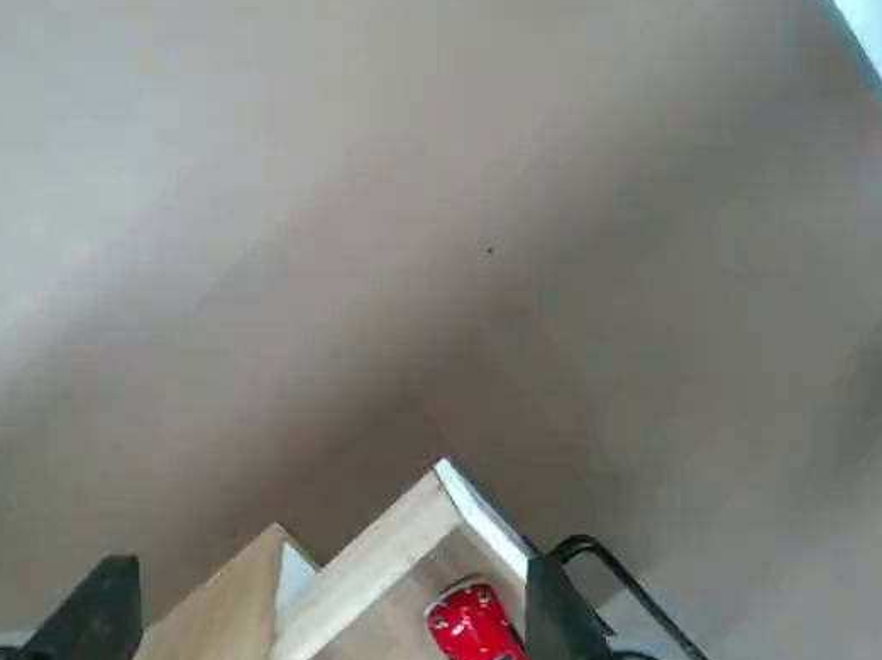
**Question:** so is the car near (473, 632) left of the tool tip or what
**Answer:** No.

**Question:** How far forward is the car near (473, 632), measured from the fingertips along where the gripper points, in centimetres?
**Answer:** 21.2 cm.

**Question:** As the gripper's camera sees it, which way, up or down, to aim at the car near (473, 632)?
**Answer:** Down.

